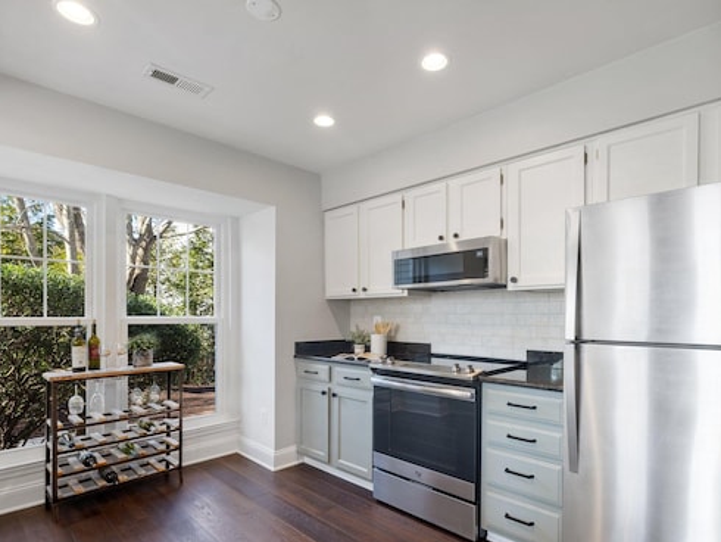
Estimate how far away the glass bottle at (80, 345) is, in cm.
309.0
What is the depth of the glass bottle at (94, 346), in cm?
318.9
